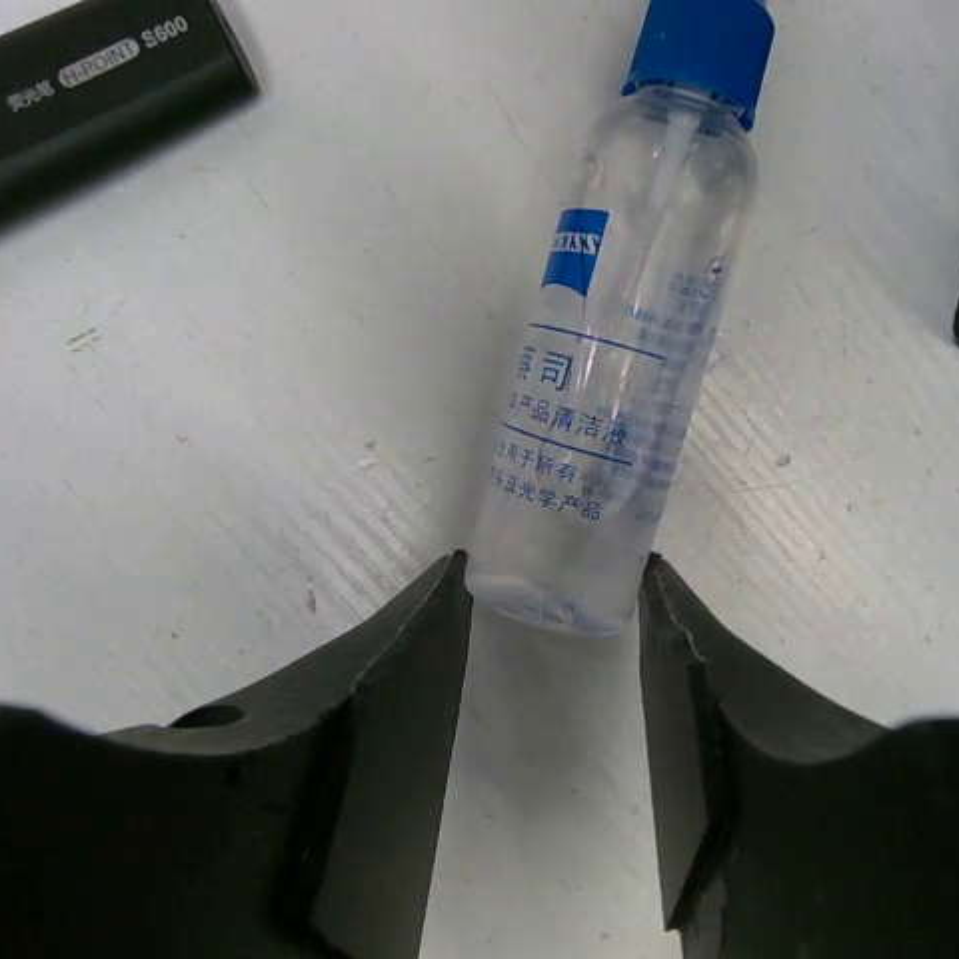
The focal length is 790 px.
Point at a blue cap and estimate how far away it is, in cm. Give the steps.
Pixel: (700, 44)
Edge pixels: (641, 33), (764, 68)
Span in the image = √((764 - 641)² + (68 - 33)²) = 128 px
Actual span ≈ 2.1 cm
Distance from the camera = focal length × actual span / span in the image = 790 × 2.1 / 128 = 13.0 cm
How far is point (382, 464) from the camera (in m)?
0.153
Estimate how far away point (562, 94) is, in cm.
14.5
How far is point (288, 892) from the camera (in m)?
0.064
